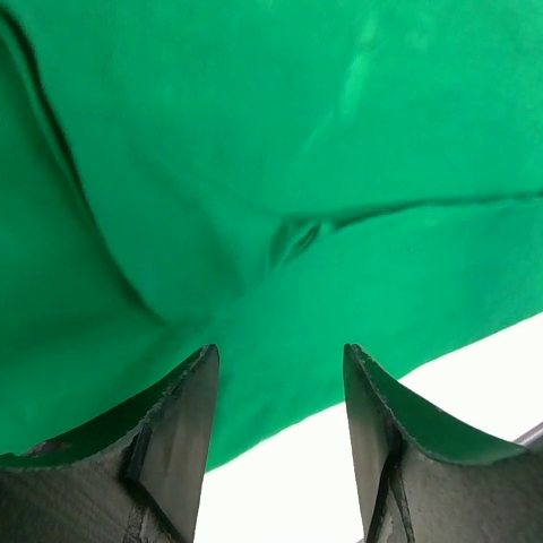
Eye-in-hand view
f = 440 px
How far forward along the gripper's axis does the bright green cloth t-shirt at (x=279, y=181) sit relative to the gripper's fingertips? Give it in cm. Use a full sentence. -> The bright green cloth t-shirt at (x=279, y=181) lies ahead of the gripper tips, along the gripper axis, by 8.4 centimetres.
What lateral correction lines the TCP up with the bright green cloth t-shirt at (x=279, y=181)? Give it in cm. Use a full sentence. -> The left/right gap between the gripper fingers and the bright green cloth t-shirt at (x=279, y=181) measures 0.3 centimetres left.
